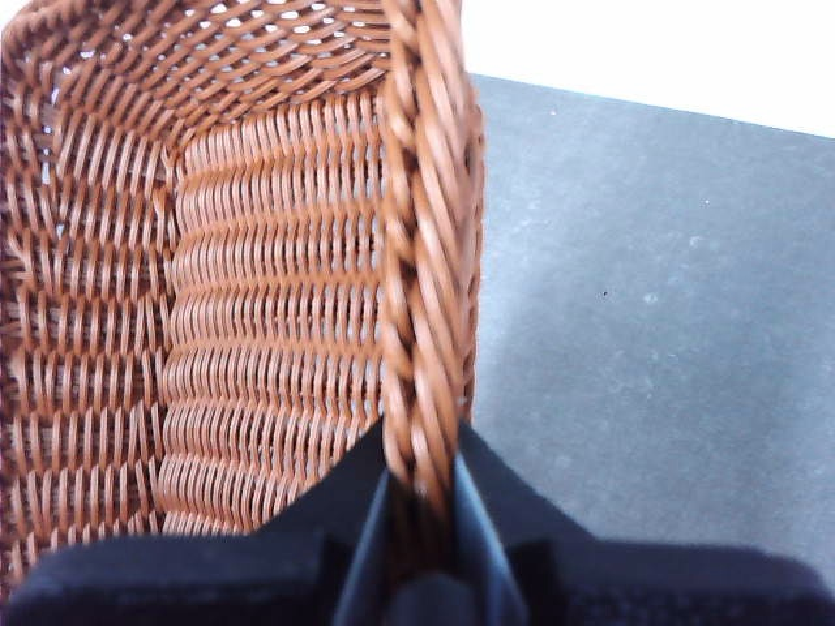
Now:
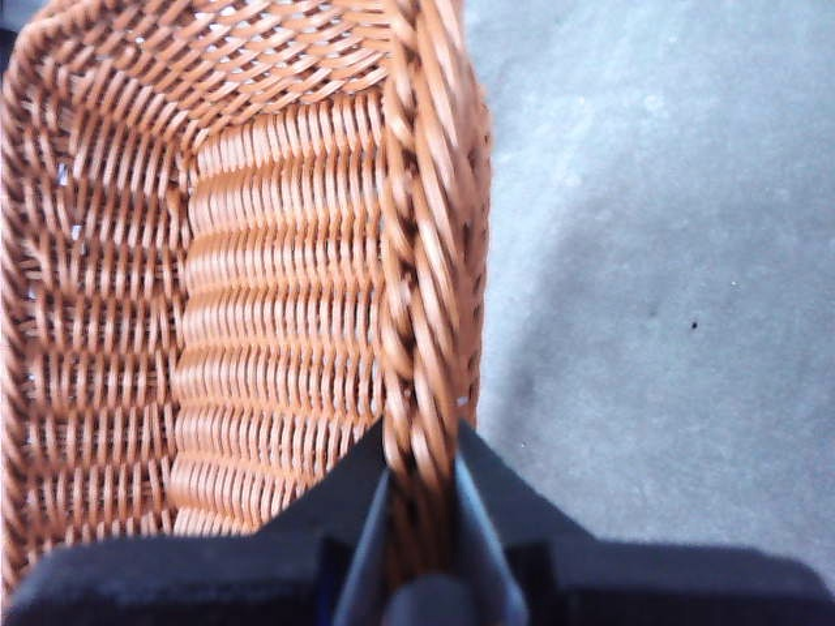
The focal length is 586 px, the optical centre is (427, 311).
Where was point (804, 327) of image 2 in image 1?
hidden
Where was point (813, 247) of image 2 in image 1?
[546, 459]
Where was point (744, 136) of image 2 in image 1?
[517, 365]
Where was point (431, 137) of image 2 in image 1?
moved
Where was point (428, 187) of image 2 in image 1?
moved
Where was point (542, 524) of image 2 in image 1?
on the gripper
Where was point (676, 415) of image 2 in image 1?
hidden
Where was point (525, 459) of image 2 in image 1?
hidden
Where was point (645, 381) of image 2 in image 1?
hidden
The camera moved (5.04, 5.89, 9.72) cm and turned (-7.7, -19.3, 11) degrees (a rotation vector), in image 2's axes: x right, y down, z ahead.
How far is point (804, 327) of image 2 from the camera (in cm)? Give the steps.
Same point in image 1: hidden, so can't triangulate
Depth ~ 31.0 cm
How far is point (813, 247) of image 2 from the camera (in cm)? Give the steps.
Same point in image 1: (546, 459)
Lens distortion: small
Corrected for the turn = (546, 459) rotated by (7.7, 19.3, -11) degrees = (792, 344)
Shift in y = 344 - 247 = 97 px
Pixels from centre = 344 - 311 = 33 px
Depth = (focal length * move down - pixels from centre * move ahead) / shift = (586 * 5.89 - 33 * 9.72) / 97 = (3451.54 - 320.76) / 97 = 3130.78 / 97 = 32.3 cm
